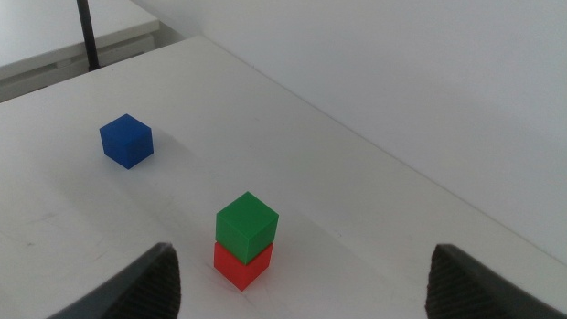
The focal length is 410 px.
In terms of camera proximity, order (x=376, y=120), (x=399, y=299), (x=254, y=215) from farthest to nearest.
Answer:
(x=376, y=120)
(x=399, y=299)
(x=254, y=215)

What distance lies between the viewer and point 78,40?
83.4 centimetres

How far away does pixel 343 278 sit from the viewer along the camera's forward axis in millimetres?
538

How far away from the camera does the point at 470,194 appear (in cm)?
67.8

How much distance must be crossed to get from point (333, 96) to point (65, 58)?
0.538 m

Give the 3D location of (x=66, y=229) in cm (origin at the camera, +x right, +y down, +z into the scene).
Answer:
(-27.4, 8.9, 52.0)

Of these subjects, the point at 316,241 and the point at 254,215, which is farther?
the point at 316,241

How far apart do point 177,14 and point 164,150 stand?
0.461 m

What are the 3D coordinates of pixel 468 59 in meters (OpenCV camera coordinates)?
(0.258, -0.139, 0.584)

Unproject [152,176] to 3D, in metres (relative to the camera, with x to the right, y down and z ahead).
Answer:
(-0.194, 0.026, 0.609)

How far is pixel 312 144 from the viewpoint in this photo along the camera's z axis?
2.405ft

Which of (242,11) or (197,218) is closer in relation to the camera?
(197,218)

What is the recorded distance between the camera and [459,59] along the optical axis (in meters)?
0.592

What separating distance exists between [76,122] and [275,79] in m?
0.385

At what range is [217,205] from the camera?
1.941ft

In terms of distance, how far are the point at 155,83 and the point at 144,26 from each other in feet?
0.795

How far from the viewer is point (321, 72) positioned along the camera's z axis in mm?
765

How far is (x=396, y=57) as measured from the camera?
65.4cm

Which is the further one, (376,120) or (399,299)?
(376,120)

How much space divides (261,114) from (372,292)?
383mm

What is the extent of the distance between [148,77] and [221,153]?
245 mm

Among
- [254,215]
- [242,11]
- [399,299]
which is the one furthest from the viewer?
[242,11]

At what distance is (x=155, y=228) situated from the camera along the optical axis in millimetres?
545
